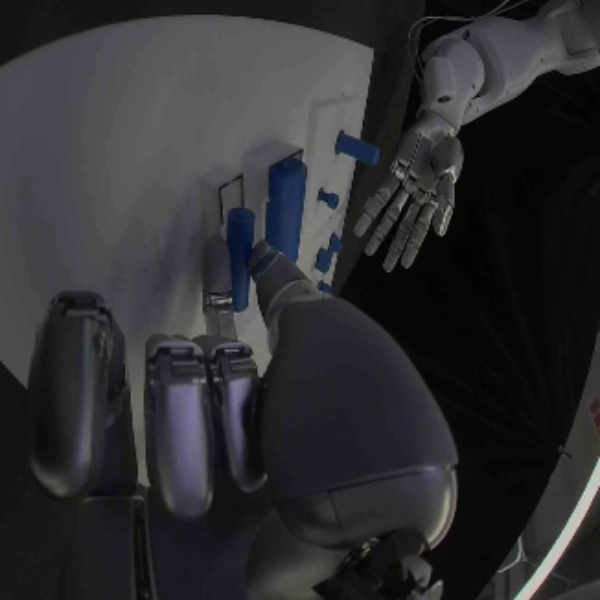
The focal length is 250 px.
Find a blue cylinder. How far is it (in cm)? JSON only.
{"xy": [286, 177], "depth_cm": 14.1}
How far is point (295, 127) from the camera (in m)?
0.172
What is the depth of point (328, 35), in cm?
15.7
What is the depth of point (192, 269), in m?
0.145
